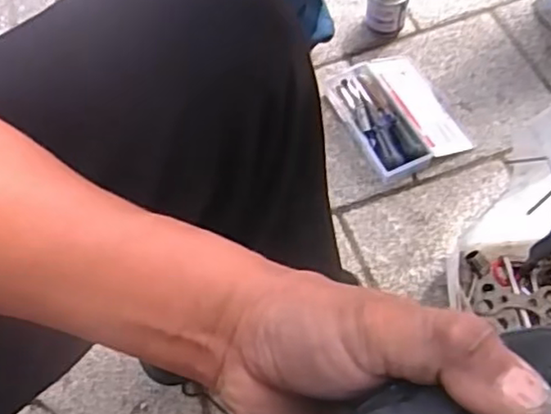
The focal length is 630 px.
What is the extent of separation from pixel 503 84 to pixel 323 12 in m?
0.294

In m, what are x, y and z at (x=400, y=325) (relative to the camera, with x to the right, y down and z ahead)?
(0.045, 0.043, 0.226)

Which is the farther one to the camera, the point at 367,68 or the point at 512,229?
the point at 367,68

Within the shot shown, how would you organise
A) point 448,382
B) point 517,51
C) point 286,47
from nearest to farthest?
1. point 448,382
2. point 286,47
3. point 517,51

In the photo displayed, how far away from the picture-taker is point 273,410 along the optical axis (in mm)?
274

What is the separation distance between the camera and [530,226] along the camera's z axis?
681 mm

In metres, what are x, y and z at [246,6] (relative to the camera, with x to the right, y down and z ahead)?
(-0.017, -0.114, 0.357)

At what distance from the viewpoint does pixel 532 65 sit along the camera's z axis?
3.193 feet

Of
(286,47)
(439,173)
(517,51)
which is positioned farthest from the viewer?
(517,51)

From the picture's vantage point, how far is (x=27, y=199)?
0.283 m

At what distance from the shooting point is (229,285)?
27.2cm

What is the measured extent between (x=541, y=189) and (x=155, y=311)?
1.698ft

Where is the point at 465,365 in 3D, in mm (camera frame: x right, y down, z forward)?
(62, 52, 208)

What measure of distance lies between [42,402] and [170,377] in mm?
172

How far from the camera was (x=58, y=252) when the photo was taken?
0.277 meters

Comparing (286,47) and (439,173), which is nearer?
(286,47)

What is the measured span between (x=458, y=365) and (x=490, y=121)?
2.557 feet

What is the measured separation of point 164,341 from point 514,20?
36.57 inches

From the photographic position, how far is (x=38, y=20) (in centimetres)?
36.6

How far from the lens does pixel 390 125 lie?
3.008 feet

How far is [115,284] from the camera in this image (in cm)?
28.0

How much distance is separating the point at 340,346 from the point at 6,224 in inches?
6.11
